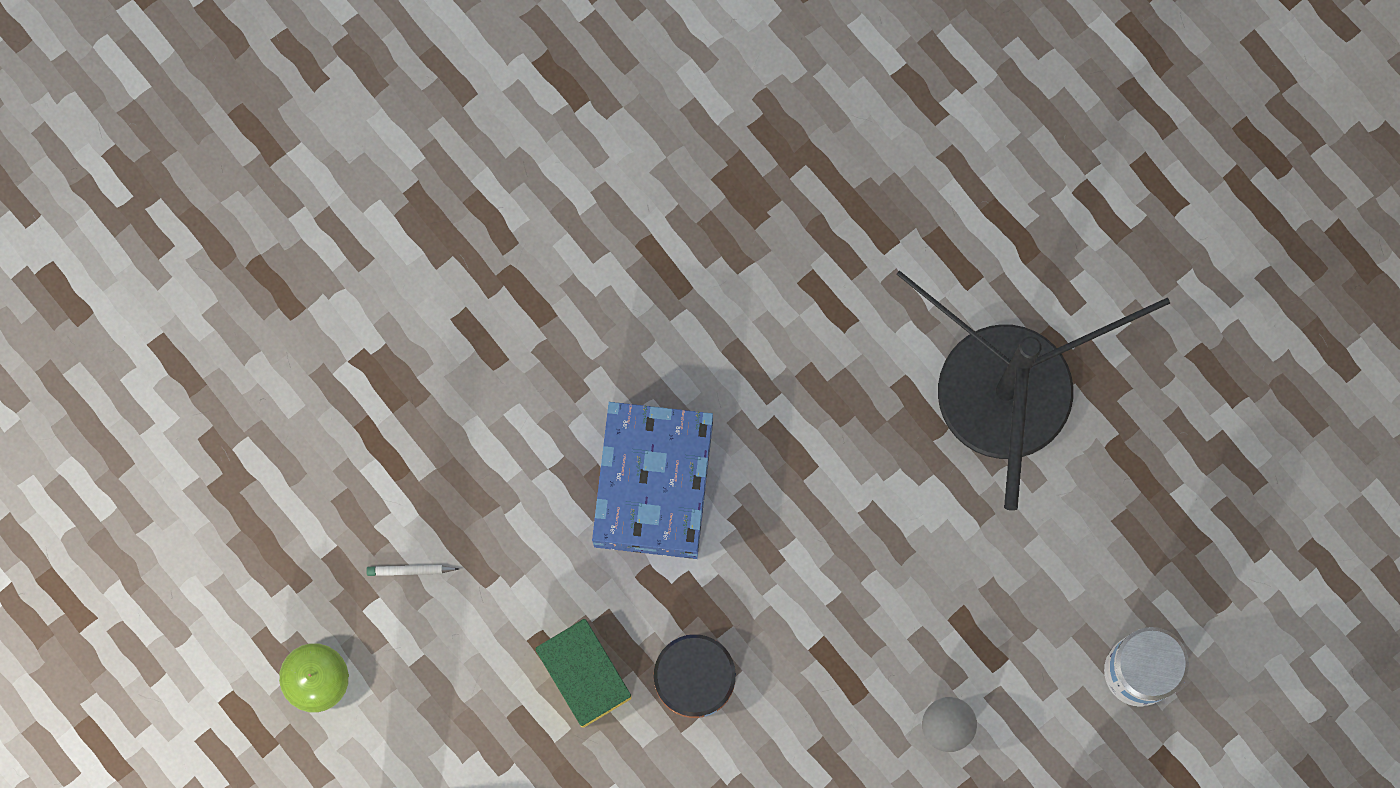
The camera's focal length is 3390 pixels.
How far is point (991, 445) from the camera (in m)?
3.555
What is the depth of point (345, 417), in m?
3.576
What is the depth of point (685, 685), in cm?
349.6
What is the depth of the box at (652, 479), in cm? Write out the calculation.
Actual size ≈ 15.1 cm
Endpoints: (644, 552), (661, 407)
Apparent size = √((661 − 644)² + (552 − 407)²) = 146 px
Depth = focal length × actual size / apparent size = 3390 × 15.1 / 146 = 350.6 cm
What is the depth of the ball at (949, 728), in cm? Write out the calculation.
Actual size ≈ 5.5 cm
Endpoints: (949, 697), (949, 751)
Apparent size = 751 − 697 = 54 px
Depth = focal length × actual size / apparent size = 3390 × 5.5 / 54 = 345.3 cm
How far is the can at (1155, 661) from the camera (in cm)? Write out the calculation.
Actual size ≈ 9.0 cm
Endpoints: (1108, 685), (1184, 647)
Apparent size = √((1184 − 1108)² + (685 − 647)²) = 85 px
Depth = focal length × actual size / apparent size = 3390 × 9.0 / 85 = 358.9 cm
